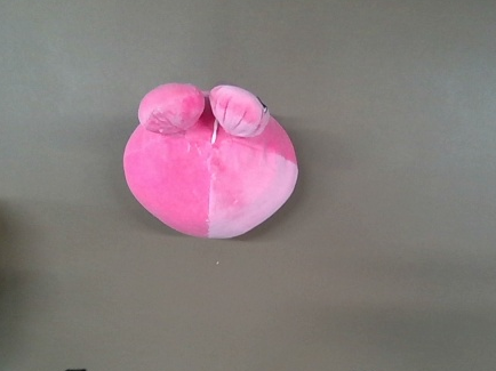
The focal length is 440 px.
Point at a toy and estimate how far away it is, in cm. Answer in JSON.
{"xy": [209, 159], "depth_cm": 41.1}
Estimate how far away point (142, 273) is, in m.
0.577
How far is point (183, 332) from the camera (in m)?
0.590
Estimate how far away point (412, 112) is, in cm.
53.9
